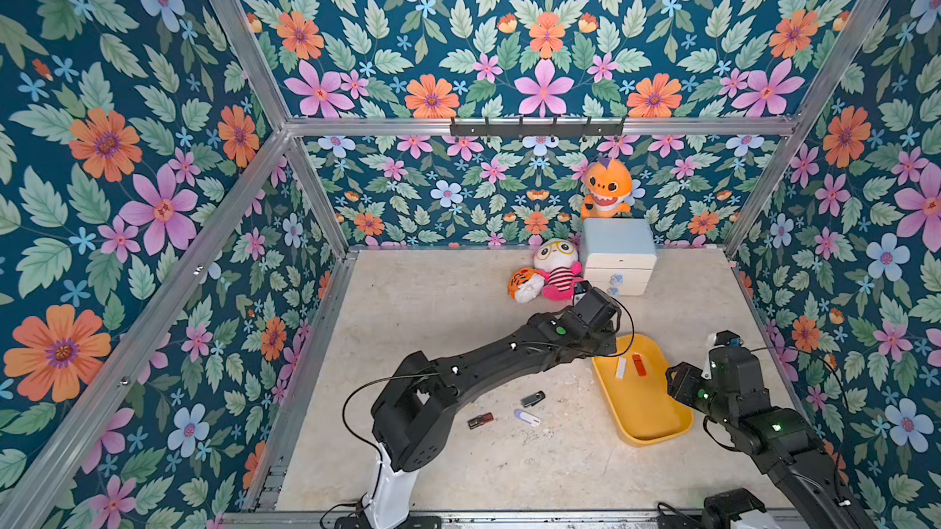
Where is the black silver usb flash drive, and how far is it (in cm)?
(531, 400), 92.1 cm
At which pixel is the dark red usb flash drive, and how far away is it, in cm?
(478, 421), 89.1 cm
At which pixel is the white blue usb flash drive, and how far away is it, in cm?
(523, 416), 89.7 cm
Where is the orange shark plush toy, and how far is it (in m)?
(608, 186), 0.985 m
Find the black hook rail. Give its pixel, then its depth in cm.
(456, 130), 93.9 cm
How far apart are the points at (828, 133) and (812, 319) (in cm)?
41.7
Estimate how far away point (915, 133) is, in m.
0.69
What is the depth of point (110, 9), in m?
0.57
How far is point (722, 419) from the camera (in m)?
0.61
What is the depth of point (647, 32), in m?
0.81
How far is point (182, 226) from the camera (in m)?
0.70
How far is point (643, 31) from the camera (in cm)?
80.8
